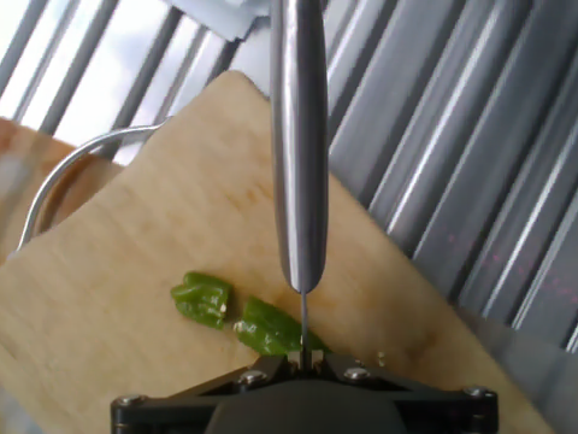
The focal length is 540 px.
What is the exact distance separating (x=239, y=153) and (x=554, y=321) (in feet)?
0.753

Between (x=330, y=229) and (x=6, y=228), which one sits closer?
(x=330, y=229)

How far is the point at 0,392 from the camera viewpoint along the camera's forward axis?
1.169 feet

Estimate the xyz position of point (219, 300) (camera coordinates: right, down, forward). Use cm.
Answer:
(-4.0, 4.8, 31.5)

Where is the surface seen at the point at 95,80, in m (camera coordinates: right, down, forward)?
(-0.122, -0.086, 0.351)

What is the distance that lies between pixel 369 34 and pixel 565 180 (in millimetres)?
158

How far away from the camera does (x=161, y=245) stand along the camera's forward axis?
0.334 meters

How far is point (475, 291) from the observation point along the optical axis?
349mm

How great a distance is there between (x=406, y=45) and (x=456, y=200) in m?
0.105

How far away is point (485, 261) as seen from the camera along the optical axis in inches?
13.71

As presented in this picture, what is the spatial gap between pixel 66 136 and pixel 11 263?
0.084 metres

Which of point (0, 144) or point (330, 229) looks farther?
point (0, 144)

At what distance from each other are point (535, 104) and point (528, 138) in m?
0.022

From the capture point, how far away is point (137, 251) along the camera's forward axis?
1.099 feet

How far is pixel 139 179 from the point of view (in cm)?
33.4

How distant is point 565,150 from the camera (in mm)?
346

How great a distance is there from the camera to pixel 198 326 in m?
0.335

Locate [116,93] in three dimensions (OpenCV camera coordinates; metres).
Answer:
(-0.109, -0.078, 0.351)

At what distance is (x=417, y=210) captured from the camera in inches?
13.72

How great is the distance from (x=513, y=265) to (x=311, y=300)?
135mm
